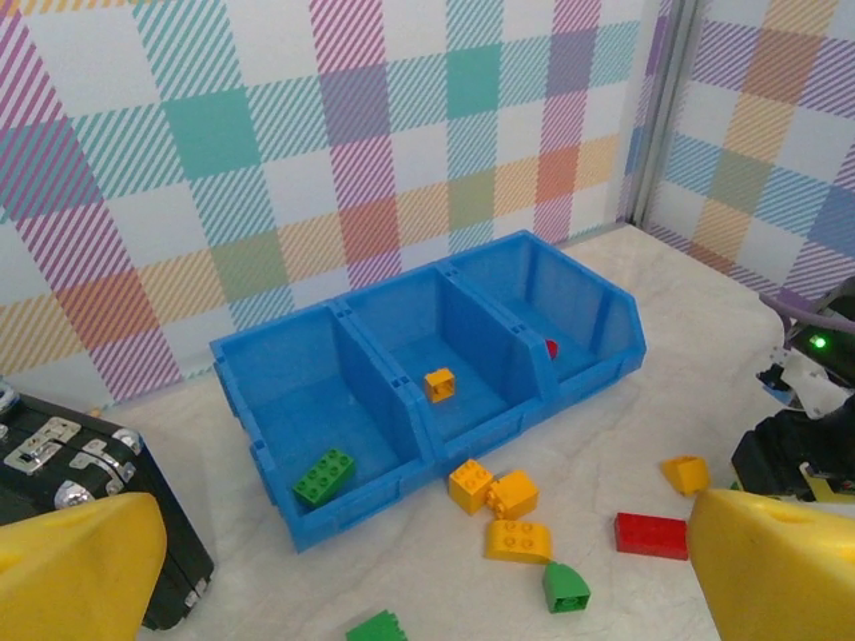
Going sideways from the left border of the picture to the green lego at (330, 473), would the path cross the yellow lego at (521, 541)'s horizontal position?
no

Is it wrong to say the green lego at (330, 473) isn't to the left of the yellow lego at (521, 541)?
yes

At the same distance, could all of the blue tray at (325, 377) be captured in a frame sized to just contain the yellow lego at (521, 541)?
no

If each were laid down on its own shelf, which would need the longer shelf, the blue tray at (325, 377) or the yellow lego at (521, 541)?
the blue tray

